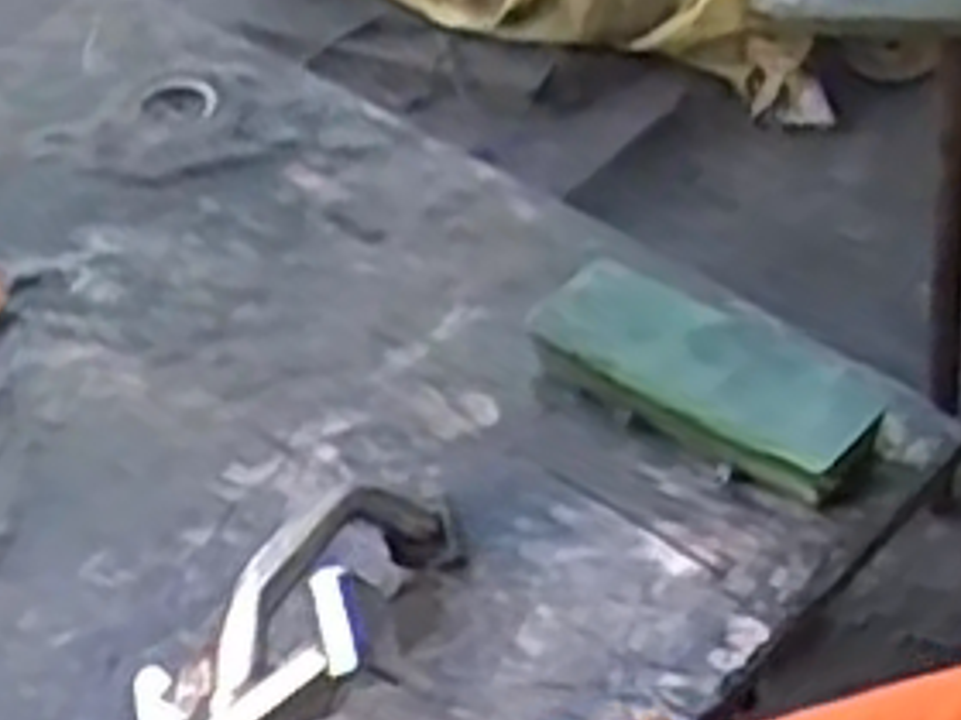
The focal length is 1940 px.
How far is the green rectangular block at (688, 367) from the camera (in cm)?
93.6
